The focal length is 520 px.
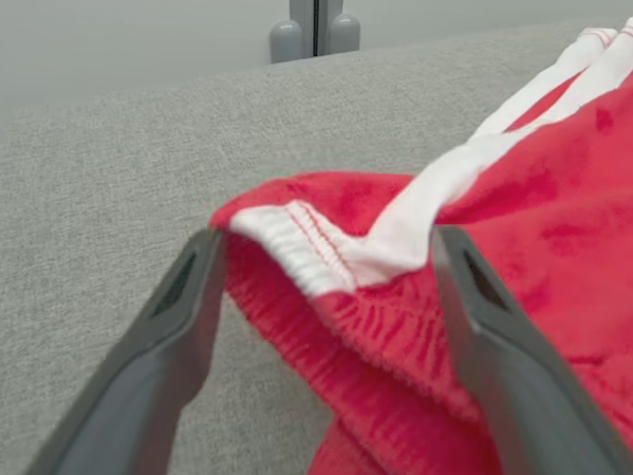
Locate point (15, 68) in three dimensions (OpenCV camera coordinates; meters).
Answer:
(-0.306, -0.172, 0.527)

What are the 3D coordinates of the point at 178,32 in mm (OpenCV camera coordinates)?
(-149, -221, 553)

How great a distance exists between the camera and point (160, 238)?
7.25 inches

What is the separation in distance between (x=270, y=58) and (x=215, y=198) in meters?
0.45

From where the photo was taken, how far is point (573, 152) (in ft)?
0.63

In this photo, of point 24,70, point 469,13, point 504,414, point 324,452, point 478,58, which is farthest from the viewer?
point 469,13

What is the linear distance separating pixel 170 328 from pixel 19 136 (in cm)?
20.3

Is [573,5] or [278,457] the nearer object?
[278,457]

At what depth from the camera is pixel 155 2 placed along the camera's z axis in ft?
1.72

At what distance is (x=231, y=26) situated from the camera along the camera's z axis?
1.860 ft

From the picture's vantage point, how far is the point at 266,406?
0.14 meters

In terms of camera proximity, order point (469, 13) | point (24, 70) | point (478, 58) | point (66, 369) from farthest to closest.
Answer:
point (469, 13), point (24, 70), point (478, 58), point (66, 369)

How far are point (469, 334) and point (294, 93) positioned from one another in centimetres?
20.7

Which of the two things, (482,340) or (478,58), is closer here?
(482,340)

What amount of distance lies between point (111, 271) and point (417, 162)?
123 mm

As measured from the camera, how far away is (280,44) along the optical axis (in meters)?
0.59

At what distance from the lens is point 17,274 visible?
175 millimetres

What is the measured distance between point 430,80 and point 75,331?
207mm

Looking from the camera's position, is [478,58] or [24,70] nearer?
[478,58]

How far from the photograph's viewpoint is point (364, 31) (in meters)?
0.62

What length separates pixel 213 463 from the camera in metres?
0.13

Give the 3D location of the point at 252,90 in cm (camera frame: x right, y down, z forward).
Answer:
(-3.3, -7.6, 26.8)

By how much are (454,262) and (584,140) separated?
0.14 meters
